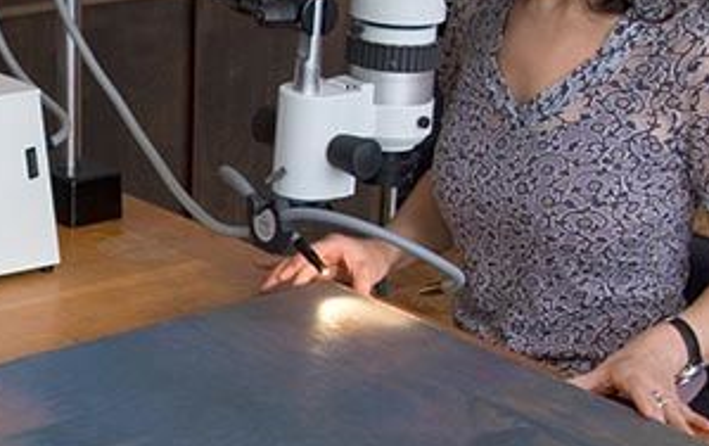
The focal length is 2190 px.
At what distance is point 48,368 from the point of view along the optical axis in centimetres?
188

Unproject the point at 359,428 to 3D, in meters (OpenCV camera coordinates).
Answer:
(0.00, 0.16, 1.75)

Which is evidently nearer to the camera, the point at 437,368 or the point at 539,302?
the point at 437,368

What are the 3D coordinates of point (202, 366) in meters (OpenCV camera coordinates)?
(-0.13, 0.12, 1.88)

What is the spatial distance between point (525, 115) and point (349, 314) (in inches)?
13.6

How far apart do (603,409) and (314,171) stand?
1.02ft

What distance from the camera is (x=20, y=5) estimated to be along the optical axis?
10.9 feet

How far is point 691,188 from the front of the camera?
86.6 inches

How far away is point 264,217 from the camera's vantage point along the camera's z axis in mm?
1867

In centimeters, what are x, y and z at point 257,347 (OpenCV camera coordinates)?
(-9, 11, 192)

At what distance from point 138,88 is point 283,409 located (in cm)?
184

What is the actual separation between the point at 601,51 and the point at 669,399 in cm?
46

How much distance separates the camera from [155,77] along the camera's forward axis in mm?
3581

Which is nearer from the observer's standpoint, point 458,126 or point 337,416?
point 337,416

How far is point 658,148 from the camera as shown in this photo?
2.18m

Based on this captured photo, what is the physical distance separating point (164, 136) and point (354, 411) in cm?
190

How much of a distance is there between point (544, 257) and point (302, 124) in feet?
1.73

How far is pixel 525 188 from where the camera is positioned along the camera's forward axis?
2232mm

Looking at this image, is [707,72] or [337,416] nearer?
[337,416]

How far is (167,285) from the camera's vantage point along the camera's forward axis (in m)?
2.15

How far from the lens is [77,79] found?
2318mm
